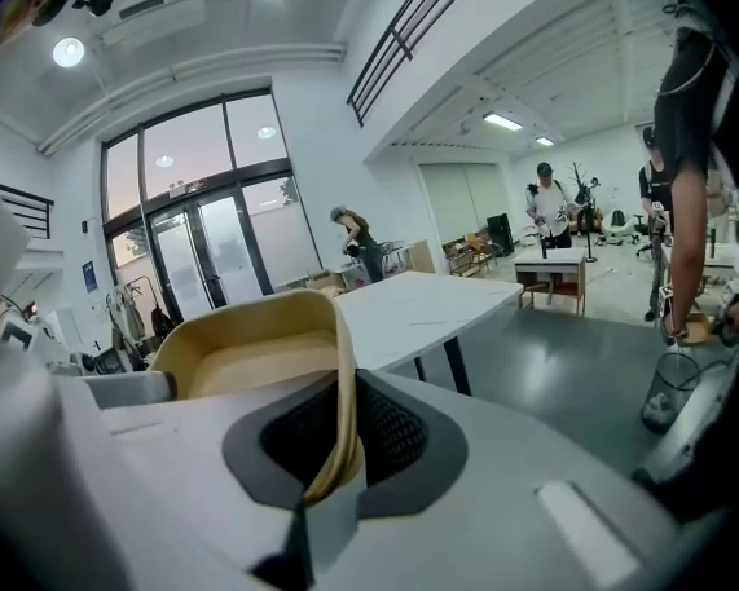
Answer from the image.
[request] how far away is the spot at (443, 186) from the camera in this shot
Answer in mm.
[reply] 4003 millimeters.
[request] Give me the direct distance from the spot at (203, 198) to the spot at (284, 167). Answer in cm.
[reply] ~145.9 centimeters
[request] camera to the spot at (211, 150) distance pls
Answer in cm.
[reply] 217.9 centimeters.
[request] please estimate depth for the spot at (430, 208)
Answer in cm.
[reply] Depth: 369.1 centimeters.
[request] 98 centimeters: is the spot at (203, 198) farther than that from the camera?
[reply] Yep
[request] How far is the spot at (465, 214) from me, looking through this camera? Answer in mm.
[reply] It's 4289 millimeters away.
